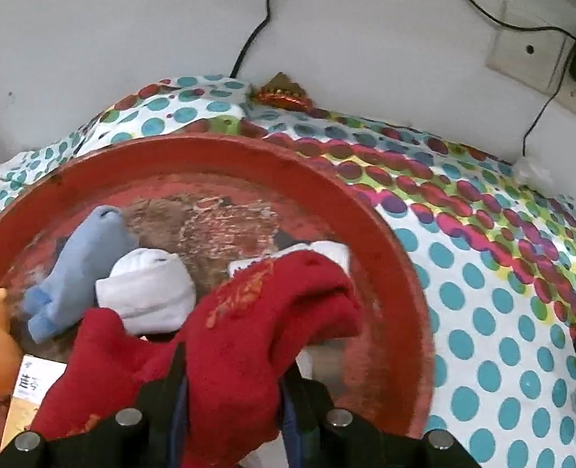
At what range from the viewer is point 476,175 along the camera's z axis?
1.133ft

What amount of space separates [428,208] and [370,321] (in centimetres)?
13.8

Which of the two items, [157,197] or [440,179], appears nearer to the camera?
[157,197]

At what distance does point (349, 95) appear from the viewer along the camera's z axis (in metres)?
0.375

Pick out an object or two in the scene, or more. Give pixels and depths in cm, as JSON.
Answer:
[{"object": "red tray", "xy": [403, 267], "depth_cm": 20.3}, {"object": "red sock", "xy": [265, 328], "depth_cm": 9.6}, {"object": "white sock", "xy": [148, 292], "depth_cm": 17.0}]

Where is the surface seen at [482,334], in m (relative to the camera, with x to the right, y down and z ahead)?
(0.150, 0.071, 0.219)

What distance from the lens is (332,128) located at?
361mm

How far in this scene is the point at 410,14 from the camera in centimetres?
28.6

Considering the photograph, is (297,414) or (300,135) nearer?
(297,414)

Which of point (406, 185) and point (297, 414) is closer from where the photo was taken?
point (297, 414)

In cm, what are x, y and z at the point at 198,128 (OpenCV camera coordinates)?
(-8.2, -10.2, 30.5)

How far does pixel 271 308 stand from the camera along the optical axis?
99mm

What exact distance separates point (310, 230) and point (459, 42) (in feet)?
0.886

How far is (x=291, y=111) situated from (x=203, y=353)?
338 mm

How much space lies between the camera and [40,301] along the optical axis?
0.171 meters

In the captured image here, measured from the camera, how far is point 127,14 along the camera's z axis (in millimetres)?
328

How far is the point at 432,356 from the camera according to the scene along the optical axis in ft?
0.543

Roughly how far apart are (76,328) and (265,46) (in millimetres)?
343
